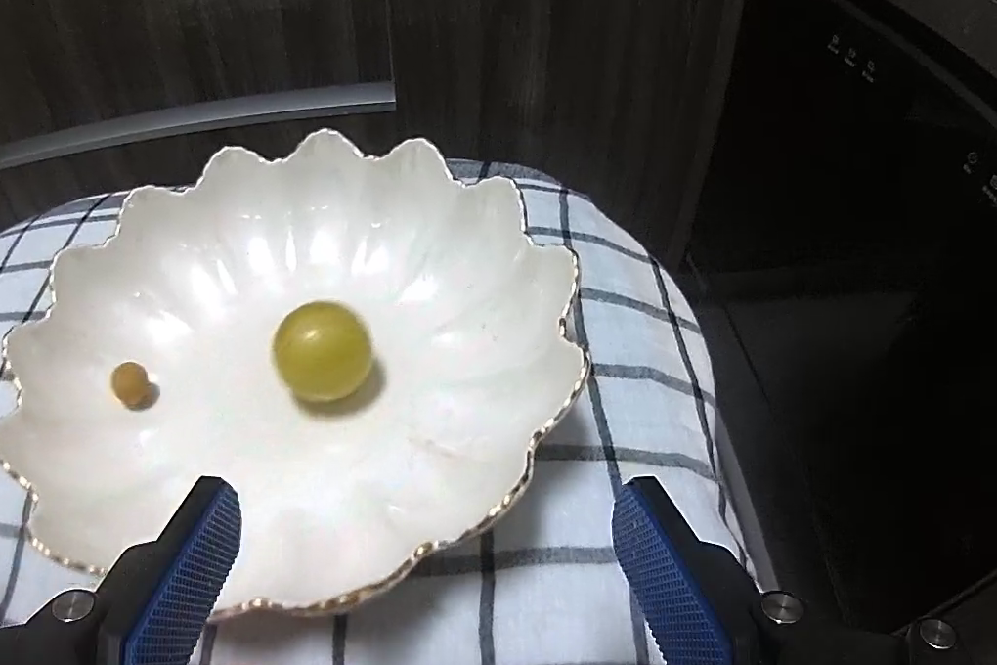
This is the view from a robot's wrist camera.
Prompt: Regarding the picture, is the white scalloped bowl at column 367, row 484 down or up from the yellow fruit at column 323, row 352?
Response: down

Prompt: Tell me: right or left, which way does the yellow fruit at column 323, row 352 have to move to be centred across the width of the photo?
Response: right

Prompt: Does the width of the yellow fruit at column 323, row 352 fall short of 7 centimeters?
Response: yes

